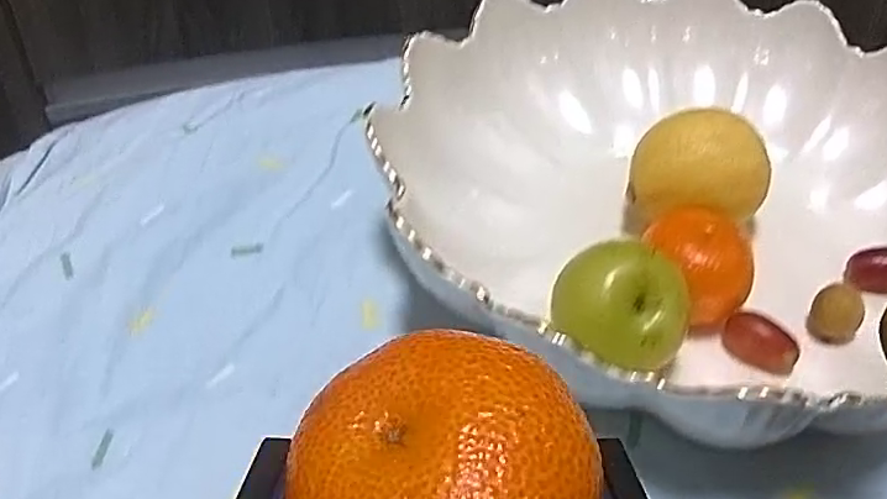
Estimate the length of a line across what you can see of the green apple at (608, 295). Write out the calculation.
Actual span ≈ 4.7 cm
Edge pixels: (562, 269), (683, 338)
Span in the image = √((683 − 562)² + (338 − 269)²) = 139 px
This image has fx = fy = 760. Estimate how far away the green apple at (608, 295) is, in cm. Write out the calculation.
Depth = focal length × actual span / span in the image = 760 × 4.7 / 139 = 25.7 cm
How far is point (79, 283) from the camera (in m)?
0.319
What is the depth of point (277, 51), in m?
0.577
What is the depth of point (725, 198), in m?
0.288
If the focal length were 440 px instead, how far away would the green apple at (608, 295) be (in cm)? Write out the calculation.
Depth = focal length × actual span / span in the image = 440 × 4.7 / 139 = 14.9 cm
